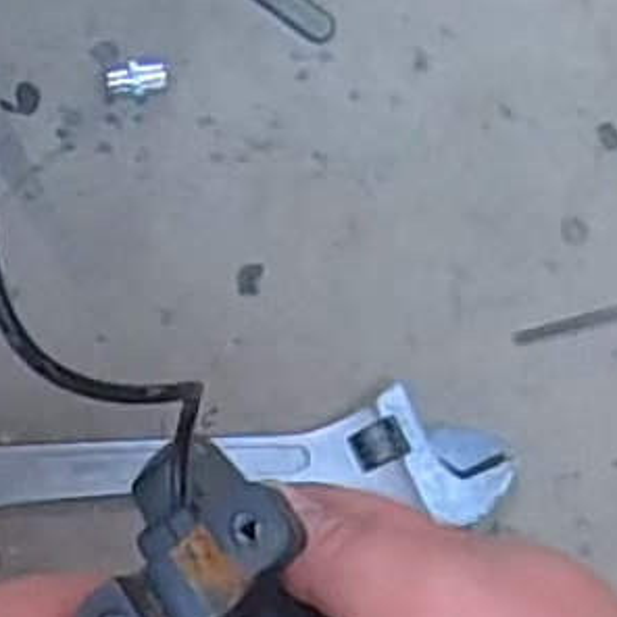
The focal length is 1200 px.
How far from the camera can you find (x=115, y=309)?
0.762 meters

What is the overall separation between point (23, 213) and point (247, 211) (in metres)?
0.144

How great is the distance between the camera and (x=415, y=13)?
82.7 centimetres

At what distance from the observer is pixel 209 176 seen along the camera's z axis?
0.787 metres

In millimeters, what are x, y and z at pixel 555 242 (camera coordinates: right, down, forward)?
(159, -41, 803)

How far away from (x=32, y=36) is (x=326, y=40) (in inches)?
7.61

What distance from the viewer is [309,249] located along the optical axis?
0.782 m

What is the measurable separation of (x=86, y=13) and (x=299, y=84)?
14.8cm

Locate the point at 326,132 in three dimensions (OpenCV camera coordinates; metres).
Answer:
(0.011, -0.113, 0.801)

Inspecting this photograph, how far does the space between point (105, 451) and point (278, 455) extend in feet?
0.350

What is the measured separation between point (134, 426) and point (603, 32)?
410 mm

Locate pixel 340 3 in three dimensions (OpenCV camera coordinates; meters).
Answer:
(0.020, -0.200, 0.823)

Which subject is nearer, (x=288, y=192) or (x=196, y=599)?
(x=196, y=599)

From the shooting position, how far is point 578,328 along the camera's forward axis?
0.788 meters

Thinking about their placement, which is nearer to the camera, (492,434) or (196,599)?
(196,599)

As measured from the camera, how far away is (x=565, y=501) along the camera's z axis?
0.767 m

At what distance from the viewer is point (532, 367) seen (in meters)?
0.783

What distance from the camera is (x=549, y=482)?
770 millimetres

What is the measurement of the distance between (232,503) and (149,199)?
0.558 m

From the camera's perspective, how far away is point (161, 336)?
2.497 ft
